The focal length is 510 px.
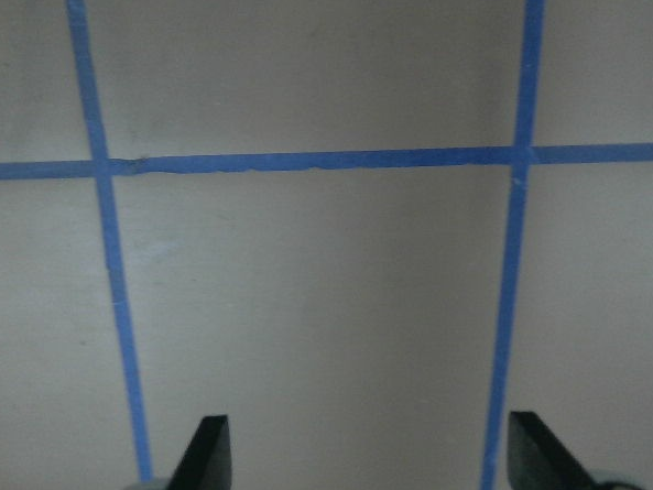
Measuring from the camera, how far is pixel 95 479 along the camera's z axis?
366 mm

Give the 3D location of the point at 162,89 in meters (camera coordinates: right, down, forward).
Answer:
(-0.090, -0.085, 0.281)

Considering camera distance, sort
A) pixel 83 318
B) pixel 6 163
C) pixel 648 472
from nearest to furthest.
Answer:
pixel 6 163, pixel 83 318, pixel 648 472

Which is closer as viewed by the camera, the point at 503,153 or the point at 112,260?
the point at 503,153

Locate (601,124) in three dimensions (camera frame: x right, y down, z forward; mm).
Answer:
(150, -66, 279)

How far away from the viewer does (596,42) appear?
266 mm

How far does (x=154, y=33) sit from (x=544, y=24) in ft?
0.670

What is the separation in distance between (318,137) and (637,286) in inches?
8.27

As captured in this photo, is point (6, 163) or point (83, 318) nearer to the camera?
point (6, 163)

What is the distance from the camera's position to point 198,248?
1.014 ft

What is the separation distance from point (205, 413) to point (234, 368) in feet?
0.135

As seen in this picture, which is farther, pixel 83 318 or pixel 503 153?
pixel 83 318

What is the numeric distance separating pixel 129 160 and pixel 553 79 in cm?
23.8

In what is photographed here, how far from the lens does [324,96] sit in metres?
0.279

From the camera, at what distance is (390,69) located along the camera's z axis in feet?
0.899

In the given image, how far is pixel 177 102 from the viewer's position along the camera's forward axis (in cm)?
28.3

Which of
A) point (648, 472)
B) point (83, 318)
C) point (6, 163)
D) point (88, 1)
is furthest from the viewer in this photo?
point (648, 472)

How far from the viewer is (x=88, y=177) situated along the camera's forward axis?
0.977 ft

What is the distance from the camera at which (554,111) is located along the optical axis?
0.277 meters

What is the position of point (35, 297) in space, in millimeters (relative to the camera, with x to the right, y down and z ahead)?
(-183, 33, 323)

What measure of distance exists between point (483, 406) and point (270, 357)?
144mm

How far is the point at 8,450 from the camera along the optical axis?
1.184 feet

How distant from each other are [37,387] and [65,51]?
0.714 feet
